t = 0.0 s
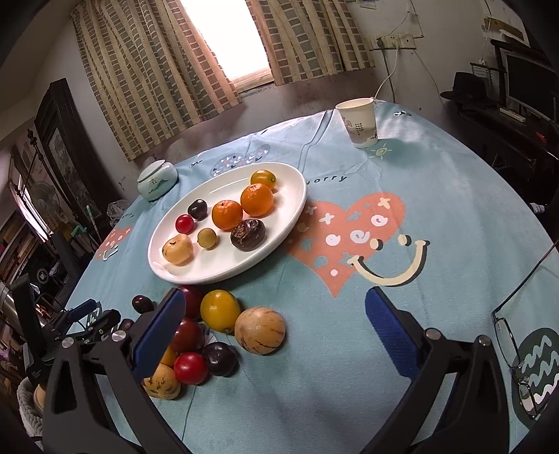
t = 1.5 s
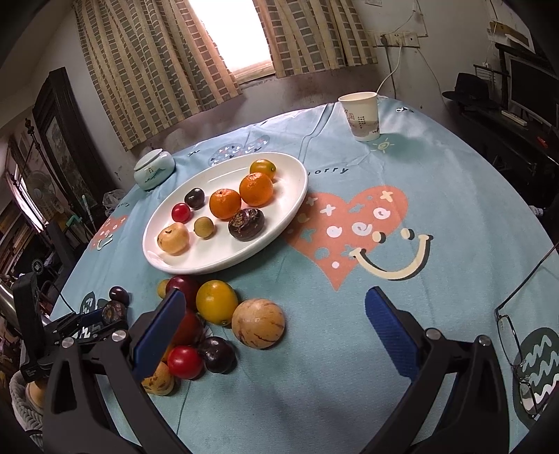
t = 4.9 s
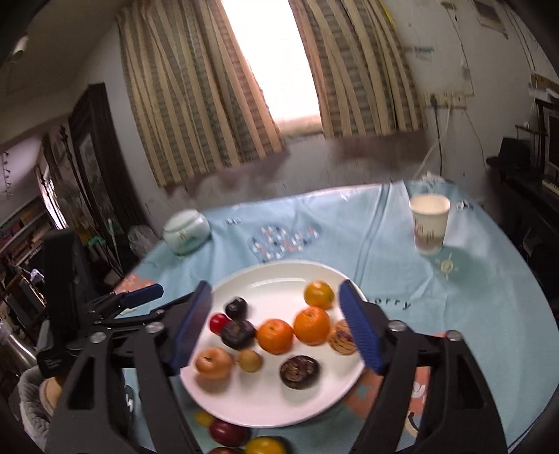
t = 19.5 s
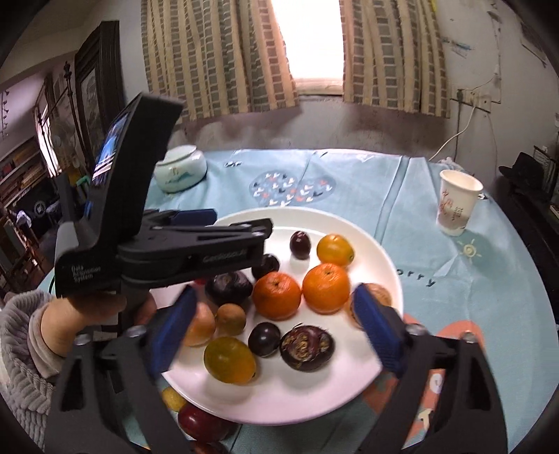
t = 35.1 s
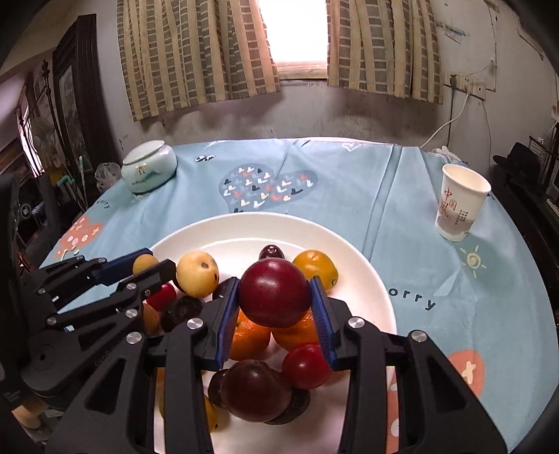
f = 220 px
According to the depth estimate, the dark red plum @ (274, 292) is 104 mm from the camera.
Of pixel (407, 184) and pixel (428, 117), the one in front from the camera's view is pixel (407, 184).
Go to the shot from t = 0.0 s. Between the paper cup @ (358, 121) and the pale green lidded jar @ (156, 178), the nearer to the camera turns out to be the paper cup.
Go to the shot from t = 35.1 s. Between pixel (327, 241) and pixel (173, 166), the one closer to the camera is pixel (327, 241).
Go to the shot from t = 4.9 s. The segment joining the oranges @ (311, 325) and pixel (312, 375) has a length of 59 mm.
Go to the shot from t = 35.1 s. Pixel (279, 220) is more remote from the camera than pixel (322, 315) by 148 mm.
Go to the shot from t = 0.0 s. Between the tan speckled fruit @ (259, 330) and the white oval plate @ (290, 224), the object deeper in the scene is the white oval plate.
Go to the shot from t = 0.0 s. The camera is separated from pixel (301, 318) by 174 mm.
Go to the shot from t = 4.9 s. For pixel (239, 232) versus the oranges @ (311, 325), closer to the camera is the oranges @ (311, 325).
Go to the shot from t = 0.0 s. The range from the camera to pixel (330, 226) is 242 mm.
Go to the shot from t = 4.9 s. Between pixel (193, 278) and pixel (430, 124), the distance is 1120 mm.
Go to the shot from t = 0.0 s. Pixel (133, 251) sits 377 mm from the camera.
